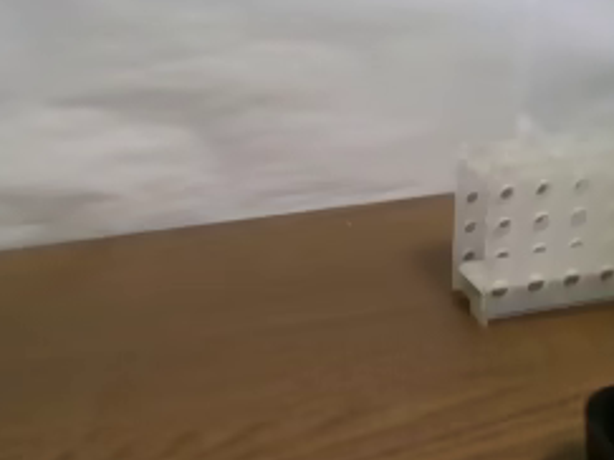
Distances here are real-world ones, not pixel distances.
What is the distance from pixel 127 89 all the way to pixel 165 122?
36 mm

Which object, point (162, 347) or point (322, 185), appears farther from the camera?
point (322, 185)

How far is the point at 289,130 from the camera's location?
62.2cm

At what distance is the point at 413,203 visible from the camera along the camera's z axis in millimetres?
645

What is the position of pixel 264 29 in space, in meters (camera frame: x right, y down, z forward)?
(-0.031, -0.139, 0.589)

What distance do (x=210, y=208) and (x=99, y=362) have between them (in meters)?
0.20

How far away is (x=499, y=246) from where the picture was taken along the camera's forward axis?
0.48m

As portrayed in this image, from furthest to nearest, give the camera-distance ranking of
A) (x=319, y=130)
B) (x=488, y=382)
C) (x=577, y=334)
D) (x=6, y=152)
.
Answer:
(x=319, y=130)
(x=6, y=152)
(x=577, y=334)
(x=488, y=382)

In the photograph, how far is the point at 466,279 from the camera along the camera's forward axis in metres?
0.48

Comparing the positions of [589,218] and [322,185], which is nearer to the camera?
[589,218]

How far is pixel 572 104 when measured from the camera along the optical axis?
2.159 feet

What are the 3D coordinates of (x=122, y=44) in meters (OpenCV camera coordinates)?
(-0.128, -0.127, 0.573)

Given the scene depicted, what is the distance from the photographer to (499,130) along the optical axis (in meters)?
0.65

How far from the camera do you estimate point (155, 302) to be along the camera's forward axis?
1.717 feet

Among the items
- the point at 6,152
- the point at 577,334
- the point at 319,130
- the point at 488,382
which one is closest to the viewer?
the point at 488,382

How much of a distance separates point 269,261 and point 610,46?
0.31 metres

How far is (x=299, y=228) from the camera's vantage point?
61.6 cm

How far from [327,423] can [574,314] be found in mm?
177

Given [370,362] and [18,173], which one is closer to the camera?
[370,362]

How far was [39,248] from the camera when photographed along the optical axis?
60.7cm

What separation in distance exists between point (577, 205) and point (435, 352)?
116 mm

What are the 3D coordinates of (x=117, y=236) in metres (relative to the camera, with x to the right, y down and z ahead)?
(-0.145, 0.005, 0.620)

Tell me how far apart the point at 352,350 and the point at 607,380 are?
0.13m
